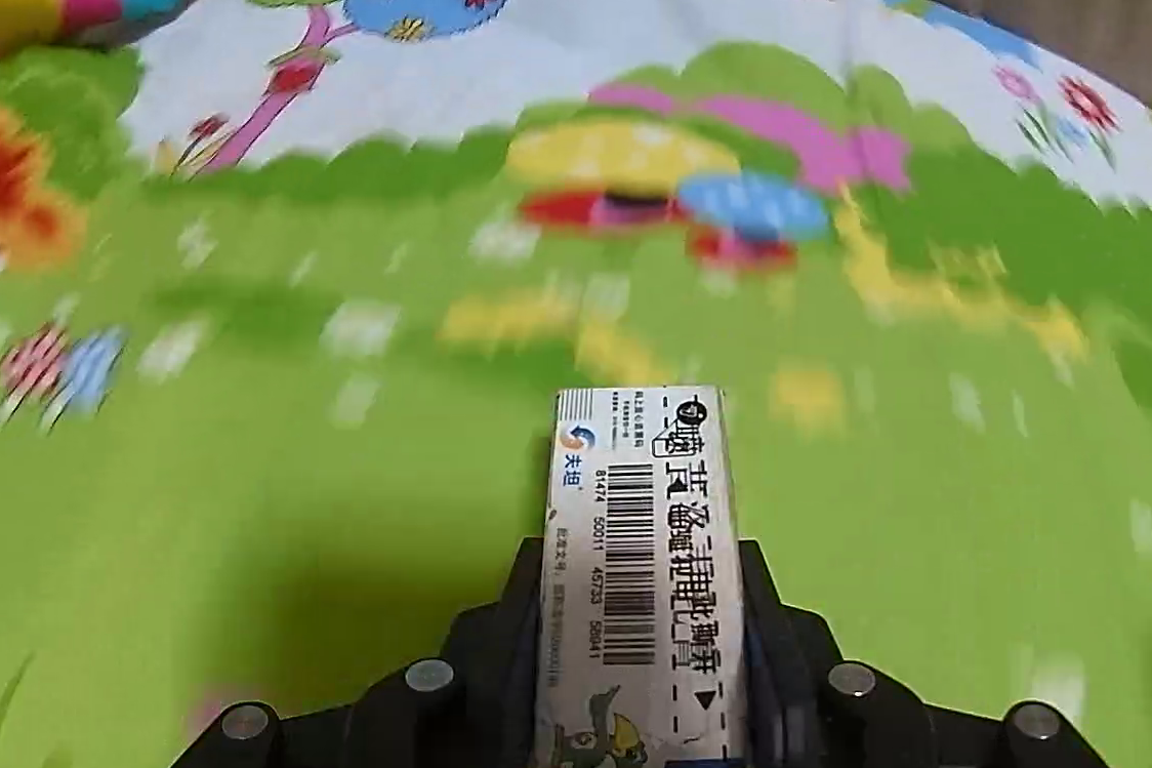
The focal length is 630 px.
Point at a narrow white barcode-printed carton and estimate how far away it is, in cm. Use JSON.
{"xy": [641, 575], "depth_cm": 9.7}
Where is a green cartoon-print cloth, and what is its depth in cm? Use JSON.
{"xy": [237, 555], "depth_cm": 12.0}
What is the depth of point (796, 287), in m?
0.197
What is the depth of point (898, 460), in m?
0.158
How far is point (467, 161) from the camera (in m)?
0.222
